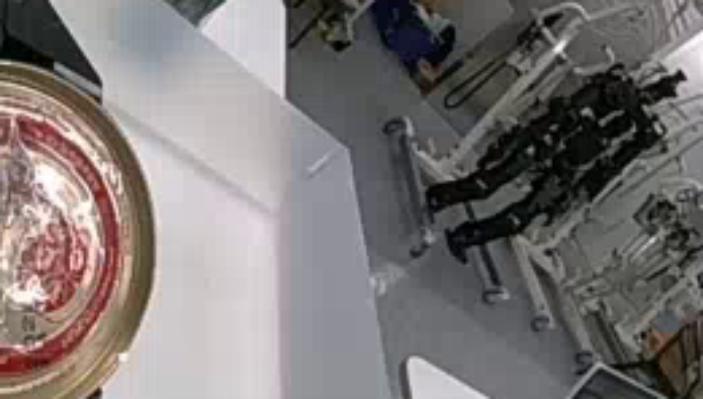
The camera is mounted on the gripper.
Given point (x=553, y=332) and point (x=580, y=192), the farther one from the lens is point (x=553, y=332).
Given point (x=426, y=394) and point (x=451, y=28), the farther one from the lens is point (x=451, y=28).
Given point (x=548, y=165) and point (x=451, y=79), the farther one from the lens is point (x=451, y=79).
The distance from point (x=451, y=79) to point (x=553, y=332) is 1.95 meters.
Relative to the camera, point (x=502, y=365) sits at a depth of 2.98 meters.
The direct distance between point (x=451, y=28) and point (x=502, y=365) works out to 2.44 meters.
